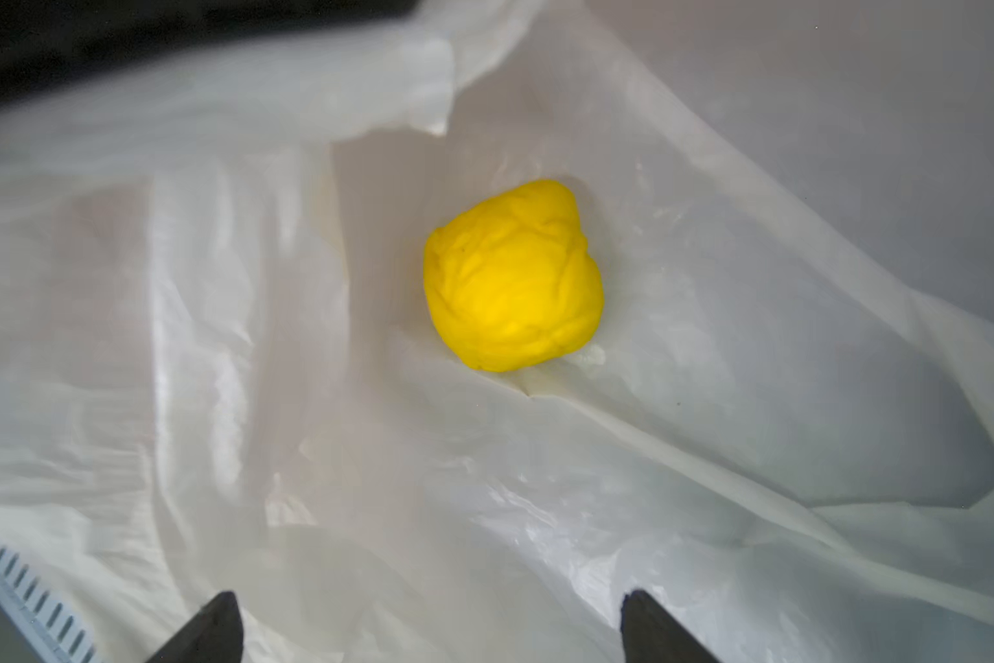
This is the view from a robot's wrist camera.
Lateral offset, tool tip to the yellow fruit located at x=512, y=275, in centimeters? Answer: 2.6 to the right
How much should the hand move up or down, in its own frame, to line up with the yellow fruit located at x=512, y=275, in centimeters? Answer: 4.8 up
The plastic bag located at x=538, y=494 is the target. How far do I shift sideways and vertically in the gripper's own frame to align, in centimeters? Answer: 4.7 to the right and 5.2 down
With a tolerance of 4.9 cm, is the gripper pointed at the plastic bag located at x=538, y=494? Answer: No
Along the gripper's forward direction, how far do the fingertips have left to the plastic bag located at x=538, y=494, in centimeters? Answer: 9.6
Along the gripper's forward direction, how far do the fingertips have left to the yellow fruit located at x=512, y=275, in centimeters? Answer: 8.6
